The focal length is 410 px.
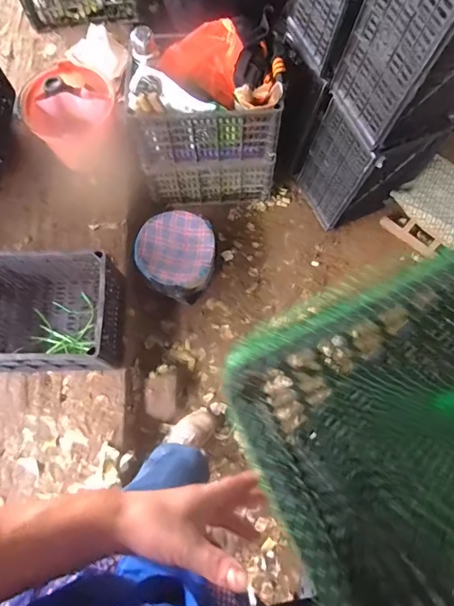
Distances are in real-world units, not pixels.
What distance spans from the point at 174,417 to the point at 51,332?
1.468 feet

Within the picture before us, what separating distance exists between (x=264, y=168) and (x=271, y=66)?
294mm

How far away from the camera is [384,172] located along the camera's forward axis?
125.6 centimetres

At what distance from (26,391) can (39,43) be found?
139.3cm

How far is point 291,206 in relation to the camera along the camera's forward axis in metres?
1.486

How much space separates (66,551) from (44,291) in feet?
3.549

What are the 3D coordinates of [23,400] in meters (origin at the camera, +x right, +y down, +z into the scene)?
(-0.591, 0.283, 1.180)

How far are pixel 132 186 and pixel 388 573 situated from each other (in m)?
1.180

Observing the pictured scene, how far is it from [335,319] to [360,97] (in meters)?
0.947

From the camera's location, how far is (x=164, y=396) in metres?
1.250

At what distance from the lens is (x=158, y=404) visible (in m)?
1.234

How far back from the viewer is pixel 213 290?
54.85 inches

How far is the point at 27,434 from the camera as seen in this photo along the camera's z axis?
1.158 m

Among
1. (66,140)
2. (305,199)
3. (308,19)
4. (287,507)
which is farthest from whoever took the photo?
(305,199)

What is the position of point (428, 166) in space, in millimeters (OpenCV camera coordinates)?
(672, -456, 1364)

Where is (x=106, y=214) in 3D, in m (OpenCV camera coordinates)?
(-0.402, -0.296, 1.344)

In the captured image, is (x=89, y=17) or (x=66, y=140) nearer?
(x=66, y=140)

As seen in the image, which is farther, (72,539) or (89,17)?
(89,17)

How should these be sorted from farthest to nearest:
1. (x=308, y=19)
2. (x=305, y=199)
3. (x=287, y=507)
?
(x=305, y=199)
(x=308, y=19)
(x=287, y=507)

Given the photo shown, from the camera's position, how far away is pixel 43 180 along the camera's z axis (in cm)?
136.5

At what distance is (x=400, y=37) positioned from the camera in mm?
850

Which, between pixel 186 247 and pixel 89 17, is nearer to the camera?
pixel 186 247

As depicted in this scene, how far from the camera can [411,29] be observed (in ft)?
2.690
